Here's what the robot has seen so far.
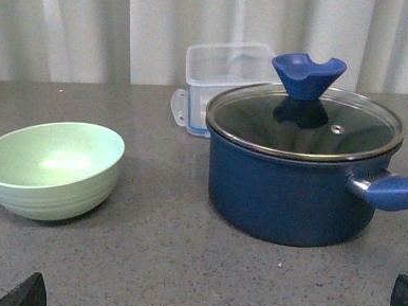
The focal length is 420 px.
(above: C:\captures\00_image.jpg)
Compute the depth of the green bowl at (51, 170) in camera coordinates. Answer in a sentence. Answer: The depth is 437 mm.
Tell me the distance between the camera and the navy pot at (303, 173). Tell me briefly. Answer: 323 mm, roughly.
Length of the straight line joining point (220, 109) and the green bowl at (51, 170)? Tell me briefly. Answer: Approximately 190 mm.
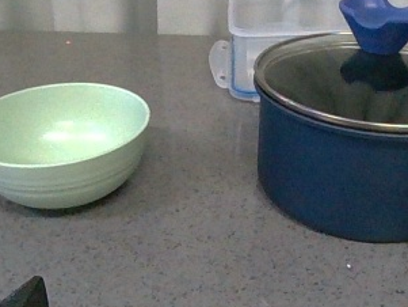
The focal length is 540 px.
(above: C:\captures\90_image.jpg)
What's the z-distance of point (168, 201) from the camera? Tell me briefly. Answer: Somewhere near 404 mm.
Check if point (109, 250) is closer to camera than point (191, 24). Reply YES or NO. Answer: YES
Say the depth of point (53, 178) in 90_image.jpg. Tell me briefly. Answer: 349 mm, roughly.
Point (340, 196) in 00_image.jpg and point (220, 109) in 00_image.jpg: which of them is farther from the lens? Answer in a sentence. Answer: I think point (220, 109) in 00_image.jpg.
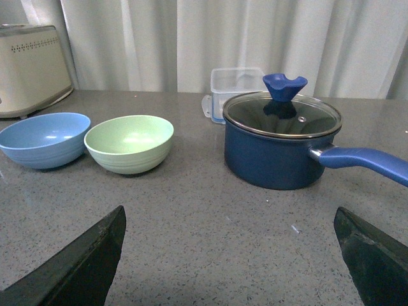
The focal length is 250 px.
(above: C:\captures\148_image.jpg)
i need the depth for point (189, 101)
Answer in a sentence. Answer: Its depth is about 695 mm.
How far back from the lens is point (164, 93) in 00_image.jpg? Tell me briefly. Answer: 729 mm from the camera.
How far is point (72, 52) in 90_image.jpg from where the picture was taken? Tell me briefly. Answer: 705 mm, roughly.
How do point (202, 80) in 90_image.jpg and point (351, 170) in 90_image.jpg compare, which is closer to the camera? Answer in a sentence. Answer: Point (351, 170) in 90_image.jpg is in front.
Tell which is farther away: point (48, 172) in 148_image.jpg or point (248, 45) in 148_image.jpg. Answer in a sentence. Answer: Point (248, 45) in 148_image.jpg is deeper.
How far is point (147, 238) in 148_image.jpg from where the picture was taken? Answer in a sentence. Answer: The camera is 288 mm from point (147, 238) in 148_image.jpg.
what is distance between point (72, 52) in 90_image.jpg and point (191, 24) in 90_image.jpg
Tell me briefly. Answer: Just about 170 mm.
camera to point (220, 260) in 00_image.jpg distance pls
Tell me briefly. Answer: About 344 mm.
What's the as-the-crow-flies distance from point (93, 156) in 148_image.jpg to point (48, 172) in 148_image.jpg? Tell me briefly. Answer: Approximately 100 mm.
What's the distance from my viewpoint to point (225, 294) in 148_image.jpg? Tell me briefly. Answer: Estimated at 231 mm.
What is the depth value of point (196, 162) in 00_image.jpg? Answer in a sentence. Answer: The camera is 501 mm from point (196, 162) in 00_image.jpg.
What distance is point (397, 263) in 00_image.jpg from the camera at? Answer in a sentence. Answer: That's 349 mm.
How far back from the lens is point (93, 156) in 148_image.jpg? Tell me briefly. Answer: Looks like 362 mm.
